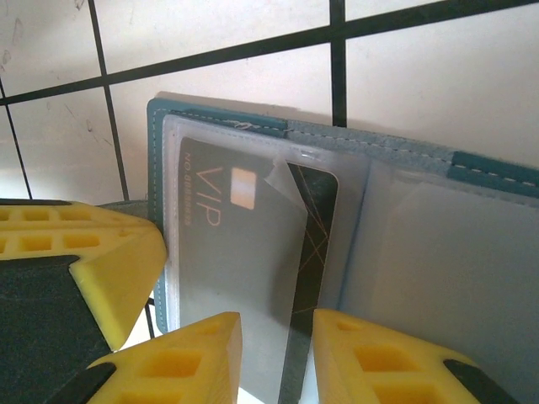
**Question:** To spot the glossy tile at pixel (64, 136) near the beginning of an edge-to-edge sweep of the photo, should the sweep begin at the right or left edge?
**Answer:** left

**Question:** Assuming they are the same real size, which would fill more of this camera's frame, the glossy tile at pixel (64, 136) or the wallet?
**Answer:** the wallet

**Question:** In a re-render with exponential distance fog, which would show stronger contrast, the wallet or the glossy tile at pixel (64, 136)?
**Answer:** the wallet

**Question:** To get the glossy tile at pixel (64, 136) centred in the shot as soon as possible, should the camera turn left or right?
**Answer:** left

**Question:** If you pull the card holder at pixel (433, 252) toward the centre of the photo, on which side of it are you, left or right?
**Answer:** left

